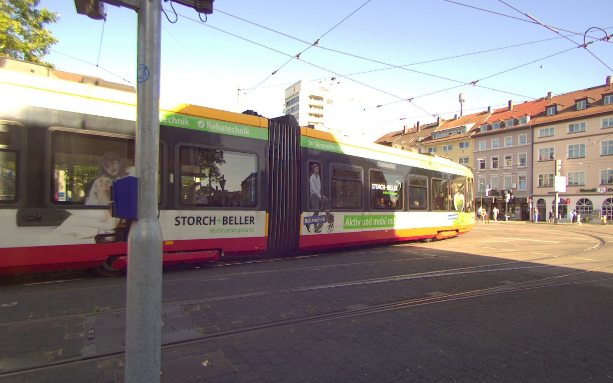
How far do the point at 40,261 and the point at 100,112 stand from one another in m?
2.52

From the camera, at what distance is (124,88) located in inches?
65.0

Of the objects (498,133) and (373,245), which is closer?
(373,245)

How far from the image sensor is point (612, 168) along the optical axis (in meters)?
47.6

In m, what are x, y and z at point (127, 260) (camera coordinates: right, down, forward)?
(-3.28, 1.22, 6.32)

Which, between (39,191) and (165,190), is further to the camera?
(165,190)

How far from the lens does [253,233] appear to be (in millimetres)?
7768

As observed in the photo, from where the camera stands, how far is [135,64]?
1.53 m

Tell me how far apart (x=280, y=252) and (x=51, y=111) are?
5905mm

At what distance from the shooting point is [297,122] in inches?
378

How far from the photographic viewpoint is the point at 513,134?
58424mm

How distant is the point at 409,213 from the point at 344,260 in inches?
197

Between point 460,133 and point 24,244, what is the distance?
6941cm

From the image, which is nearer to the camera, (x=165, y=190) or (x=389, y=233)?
(x=165, y=190)

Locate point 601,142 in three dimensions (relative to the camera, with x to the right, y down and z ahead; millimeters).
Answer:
(39743, -6335, 48486)

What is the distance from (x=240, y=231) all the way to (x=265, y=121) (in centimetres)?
250

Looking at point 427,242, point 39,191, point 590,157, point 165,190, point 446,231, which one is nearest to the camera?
point 39,191

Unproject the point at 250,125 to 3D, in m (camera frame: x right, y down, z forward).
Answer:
(-1.25, -1.41, 7.81)

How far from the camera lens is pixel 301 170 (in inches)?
346

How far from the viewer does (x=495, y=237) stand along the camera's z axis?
15.3 meters

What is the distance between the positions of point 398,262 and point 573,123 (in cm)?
5740

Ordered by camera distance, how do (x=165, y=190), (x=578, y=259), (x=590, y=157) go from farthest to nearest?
(x=590, y=157)
(x=578, y=259)
(x=165, y=190)

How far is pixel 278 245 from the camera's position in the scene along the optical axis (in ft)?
27.0
